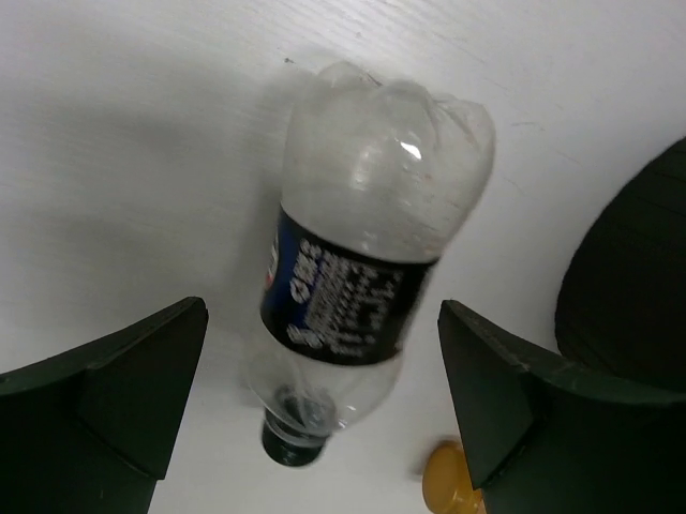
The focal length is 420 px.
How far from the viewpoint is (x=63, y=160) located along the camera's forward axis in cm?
14.0

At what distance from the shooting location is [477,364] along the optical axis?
109mm

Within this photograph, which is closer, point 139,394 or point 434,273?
point 139,394

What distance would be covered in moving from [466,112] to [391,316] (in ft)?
0.296

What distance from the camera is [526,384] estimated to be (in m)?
0.081

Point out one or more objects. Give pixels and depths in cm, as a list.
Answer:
- black label [348,289]: 11.8 cm

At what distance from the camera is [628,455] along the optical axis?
55 mm

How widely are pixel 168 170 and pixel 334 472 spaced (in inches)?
8.13

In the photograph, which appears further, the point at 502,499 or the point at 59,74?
the point at 59,74

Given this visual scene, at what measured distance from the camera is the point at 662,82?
177 mm

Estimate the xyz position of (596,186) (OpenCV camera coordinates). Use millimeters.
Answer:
(124, -35, 197)

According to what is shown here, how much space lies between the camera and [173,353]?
12.2cm

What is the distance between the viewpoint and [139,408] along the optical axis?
101mm

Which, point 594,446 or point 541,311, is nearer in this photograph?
point 594,446

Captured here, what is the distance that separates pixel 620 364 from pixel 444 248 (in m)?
0.098

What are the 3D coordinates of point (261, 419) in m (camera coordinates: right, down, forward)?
(-0.039, 0.084, 0.222)

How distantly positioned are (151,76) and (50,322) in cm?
10.6

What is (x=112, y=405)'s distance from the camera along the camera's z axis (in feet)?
0.293
